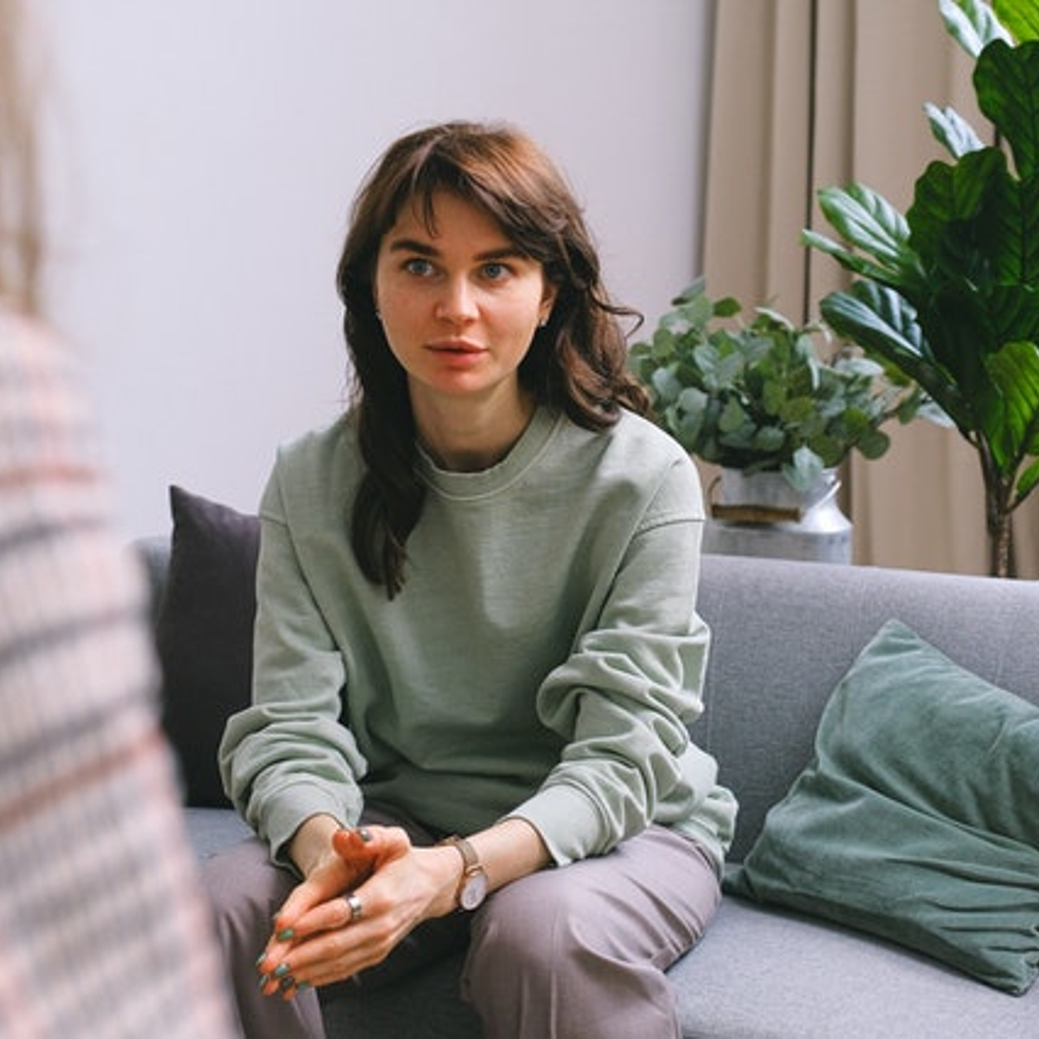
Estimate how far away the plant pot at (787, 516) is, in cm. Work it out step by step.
Opposite edges: (709, 512), (850, 521)
Real span ≈ 19.4 cm
Apparent span = sqrt((850 - 709)^2 + (521 - 512)^2) = 141 px
Focal length ≈ 1880 px
Distance = focal length * real span / apparent span = 1880 * 19.4 / 141 = 258.7 cm
